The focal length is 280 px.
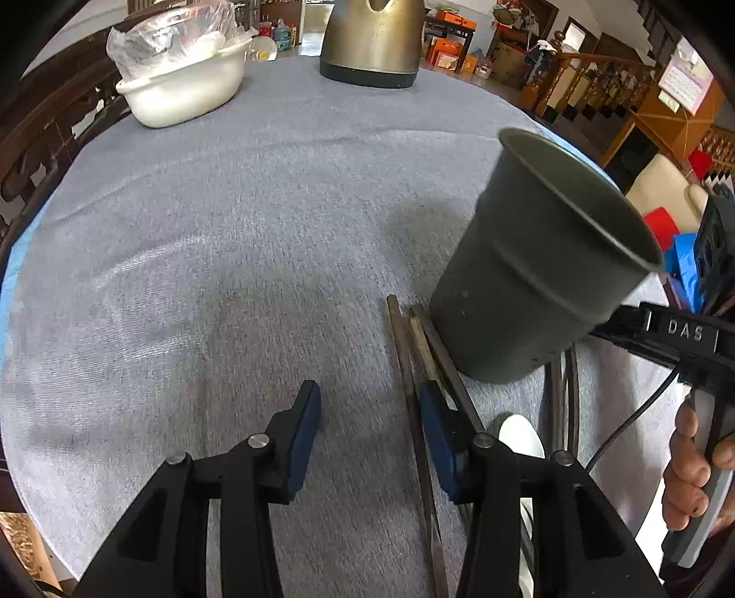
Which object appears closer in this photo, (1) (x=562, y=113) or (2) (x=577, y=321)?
(2) (x=577, y=321)

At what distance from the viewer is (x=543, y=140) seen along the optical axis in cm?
9.9

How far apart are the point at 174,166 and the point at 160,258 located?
4.53 inches

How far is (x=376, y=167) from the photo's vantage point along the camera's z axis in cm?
21.3

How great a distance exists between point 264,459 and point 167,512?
0.110 feet

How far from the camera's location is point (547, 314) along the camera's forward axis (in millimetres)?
83

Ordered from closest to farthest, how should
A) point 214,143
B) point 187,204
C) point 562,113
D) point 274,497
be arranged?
point 274,497
point 187,204
point 214,143
point 562,113

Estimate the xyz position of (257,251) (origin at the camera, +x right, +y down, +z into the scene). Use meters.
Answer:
(-0.067, -0.039, 0.160)

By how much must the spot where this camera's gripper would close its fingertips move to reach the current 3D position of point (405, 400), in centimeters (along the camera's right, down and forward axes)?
(2.0, 0.7, 0.5)

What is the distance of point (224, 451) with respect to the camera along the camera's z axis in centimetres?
11.1

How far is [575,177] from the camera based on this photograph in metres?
0.096

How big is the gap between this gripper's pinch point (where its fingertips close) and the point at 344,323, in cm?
3.8

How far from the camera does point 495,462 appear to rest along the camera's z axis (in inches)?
2.62

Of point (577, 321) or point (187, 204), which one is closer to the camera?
point (577, 321)

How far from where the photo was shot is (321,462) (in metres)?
0.117

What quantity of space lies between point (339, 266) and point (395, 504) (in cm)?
13.3

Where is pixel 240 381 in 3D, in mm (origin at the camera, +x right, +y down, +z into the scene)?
(-62, 32, 127)

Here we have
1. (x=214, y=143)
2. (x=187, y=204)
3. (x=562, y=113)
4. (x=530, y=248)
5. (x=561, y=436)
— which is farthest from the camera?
(x=562, y=113)

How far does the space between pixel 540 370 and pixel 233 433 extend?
0.591 feet

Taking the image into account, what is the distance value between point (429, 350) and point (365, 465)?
0.217ft

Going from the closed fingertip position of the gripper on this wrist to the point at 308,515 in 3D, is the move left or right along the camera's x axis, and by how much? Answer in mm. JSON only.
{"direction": "left", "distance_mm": 27}

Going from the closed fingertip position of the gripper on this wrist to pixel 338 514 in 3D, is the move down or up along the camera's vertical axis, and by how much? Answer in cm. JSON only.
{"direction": "down", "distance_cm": 5.7}

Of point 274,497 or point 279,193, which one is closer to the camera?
point 274,497

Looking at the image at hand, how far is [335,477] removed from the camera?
11.5 cm

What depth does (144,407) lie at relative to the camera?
0.358ft

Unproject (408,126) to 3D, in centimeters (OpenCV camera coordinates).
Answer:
(4.6, -21.1, 26.1)
